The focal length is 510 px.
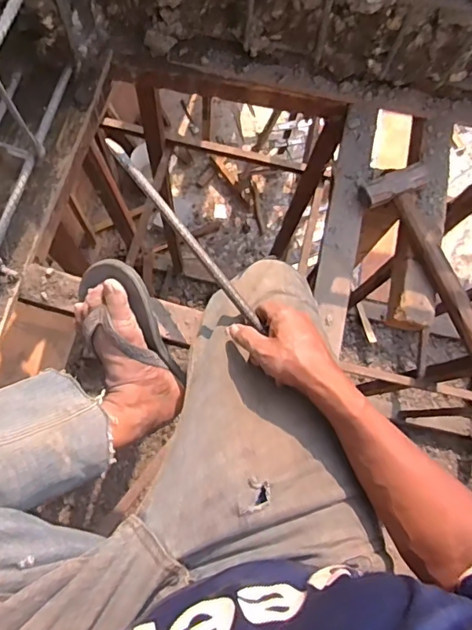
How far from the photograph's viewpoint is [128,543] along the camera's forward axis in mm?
498

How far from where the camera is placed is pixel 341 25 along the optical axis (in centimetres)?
67.4

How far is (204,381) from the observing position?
0.603 meters

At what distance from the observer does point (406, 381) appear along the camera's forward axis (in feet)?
6.152

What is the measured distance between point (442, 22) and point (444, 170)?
21.6 cm

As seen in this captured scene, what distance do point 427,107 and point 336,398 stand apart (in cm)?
51.9

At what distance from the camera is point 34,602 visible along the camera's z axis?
0.453 meters

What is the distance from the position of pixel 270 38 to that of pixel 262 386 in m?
0.520

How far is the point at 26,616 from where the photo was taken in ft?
1.463

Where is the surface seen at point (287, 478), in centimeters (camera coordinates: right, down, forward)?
(5.2, 16.3, 54.1)

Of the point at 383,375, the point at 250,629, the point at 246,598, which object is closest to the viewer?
the point at 250,629

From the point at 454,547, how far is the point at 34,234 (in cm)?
61.4

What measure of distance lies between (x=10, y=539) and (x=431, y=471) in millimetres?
384

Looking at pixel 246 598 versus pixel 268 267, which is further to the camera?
pixel 268 267

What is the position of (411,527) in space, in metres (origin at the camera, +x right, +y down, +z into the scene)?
(0.160, 0.191, 0.496)

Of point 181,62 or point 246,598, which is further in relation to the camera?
point 181,62

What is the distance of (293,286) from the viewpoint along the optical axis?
0.660m

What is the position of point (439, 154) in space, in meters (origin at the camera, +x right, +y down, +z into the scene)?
(0.315, -0.250, 0.771)

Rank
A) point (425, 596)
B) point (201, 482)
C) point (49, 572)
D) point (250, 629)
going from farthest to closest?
point (201, 482)
point (49, 572)
point (250, 629)
point (425, 596)

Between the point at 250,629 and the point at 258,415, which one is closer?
the point at 250,629

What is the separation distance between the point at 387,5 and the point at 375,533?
0.625 metres

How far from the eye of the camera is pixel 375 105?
78.1cm

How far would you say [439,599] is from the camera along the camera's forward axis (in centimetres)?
31.1
